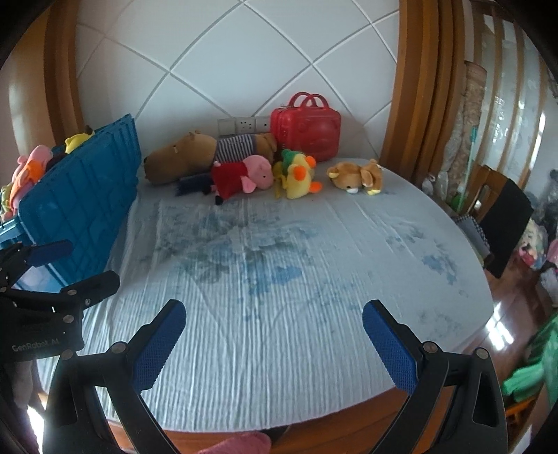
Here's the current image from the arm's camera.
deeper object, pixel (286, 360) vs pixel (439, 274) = pixel (439, 274)
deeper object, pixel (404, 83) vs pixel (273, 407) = pixel (404, 83)
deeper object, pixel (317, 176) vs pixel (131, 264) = pixel (317, 176)
